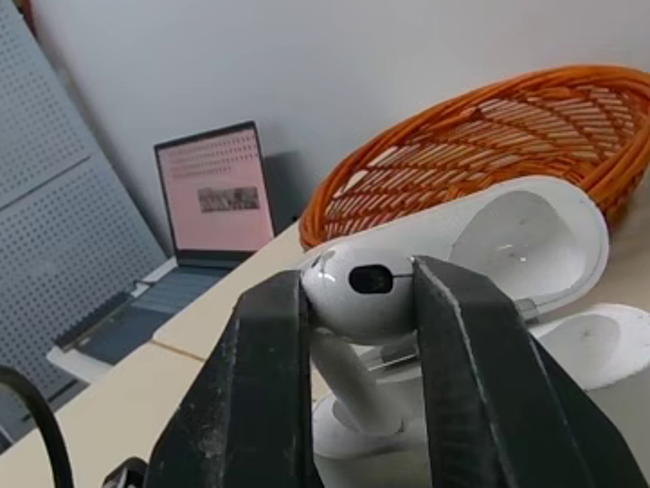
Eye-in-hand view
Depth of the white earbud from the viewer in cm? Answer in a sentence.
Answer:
The camera's distance to the white earbud comes out to 9.9cm.
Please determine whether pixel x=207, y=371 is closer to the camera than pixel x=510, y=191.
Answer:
Yes.
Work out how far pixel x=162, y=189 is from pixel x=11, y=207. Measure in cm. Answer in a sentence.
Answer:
distance from pixel x=162, y=189 to pixel x=11, y=207 is roughly 36.0cm
